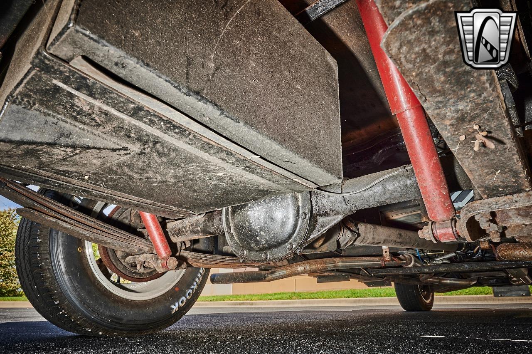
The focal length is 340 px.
<question>Estimate the camera's range to the spot at <62, 78>. [cm] Just the number.</question>
<answer>53.3</answer>
<question>Estimate the camera's range to the rear wheel at <97, 285>. [cm] Just the number.</question>
<answer>111.0</answer>
<question>Estimate the camera's range to the differential cover at <268, 226>. [cm] Just the number.</question>
<answer>96.2</answer>
<question>Estimate the camera's range to the exhaust pipe at <300, 270>. [cm] Just the number.</question>
<answer>141.4</answer>
